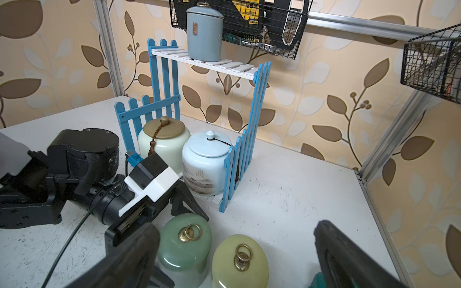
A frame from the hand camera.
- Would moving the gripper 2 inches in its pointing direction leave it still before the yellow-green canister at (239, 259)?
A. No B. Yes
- B. Yes
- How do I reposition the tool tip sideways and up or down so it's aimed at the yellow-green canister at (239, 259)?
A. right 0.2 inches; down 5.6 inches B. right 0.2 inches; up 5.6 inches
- A. right 0.2 inches; down 5.6 inches
